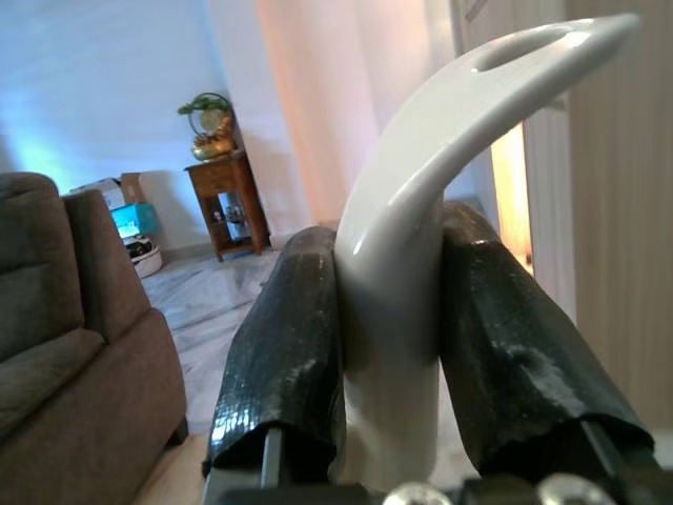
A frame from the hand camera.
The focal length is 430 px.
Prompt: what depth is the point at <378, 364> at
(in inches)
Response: 3.2 inches

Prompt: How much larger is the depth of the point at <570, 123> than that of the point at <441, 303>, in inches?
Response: 28.6 inches

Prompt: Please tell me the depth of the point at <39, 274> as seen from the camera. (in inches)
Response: 38.2 inches

